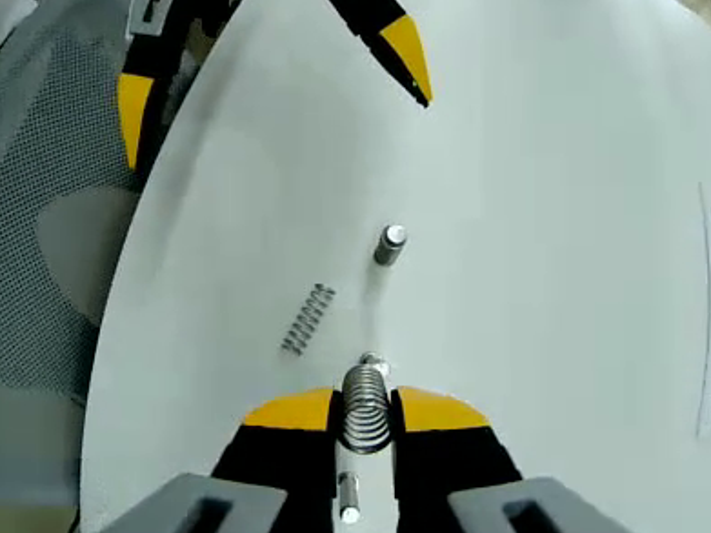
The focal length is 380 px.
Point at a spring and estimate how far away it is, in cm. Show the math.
Location: (302, 328)
Edges: (290, 350), (327, 285)
Size in pixels = √((327 - 290)² + (350 - 285)²) = 75 px
Physical size ≈ 5.3 cm
Depth = focal length × physical size / size in pixels = 380 × 5.3 / 75 = 26.9 cm
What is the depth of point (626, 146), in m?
0.336
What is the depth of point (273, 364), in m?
0.246
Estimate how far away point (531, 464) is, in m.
0.229
